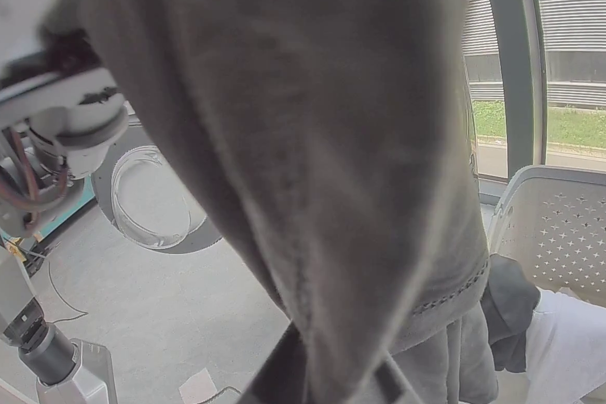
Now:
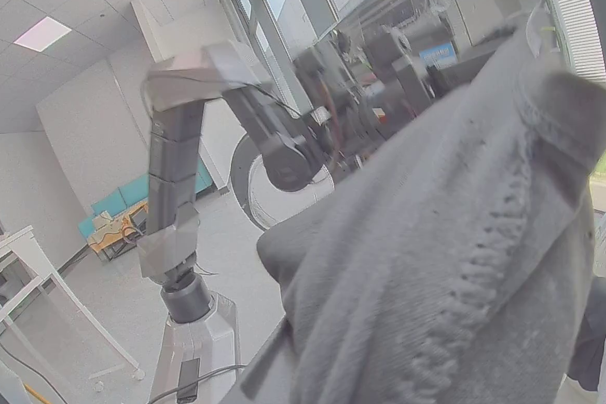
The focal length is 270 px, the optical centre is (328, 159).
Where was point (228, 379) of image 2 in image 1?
out of view
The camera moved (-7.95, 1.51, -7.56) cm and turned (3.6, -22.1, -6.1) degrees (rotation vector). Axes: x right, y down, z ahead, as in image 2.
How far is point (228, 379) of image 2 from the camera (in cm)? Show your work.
Same point in image 1: out of view, so can't triangulate
Depth ≈ 29.9 cm
